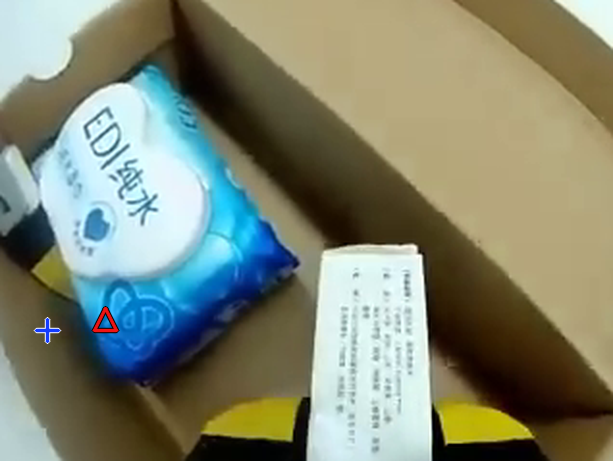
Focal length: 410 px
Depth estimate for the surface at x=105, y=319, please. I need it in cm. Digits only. 15.7
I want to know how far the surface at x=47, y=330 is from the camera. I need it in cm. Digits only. 15.7
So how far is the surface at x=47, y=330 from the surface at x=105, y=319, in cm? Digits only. 3.5
